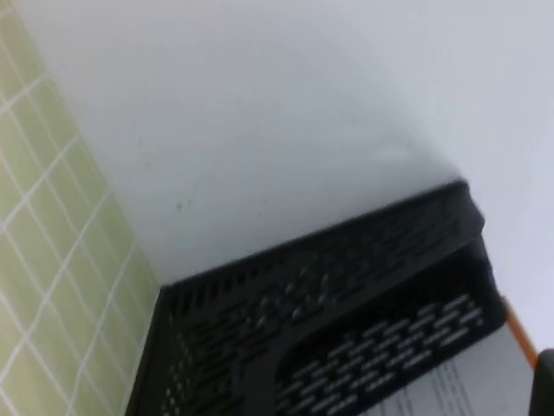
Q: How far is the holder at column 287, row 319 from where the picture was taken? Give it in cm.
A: 51.1
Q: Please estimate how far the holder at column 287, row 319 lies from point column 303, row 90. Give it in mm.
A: 178
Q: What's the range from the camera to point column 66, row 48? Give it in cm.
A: 54.8
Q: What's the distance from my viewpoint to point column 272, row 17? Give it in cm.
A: 54.2
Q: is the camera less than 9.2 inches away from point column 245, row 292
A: No.
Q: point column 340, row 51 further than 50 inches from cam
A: No.
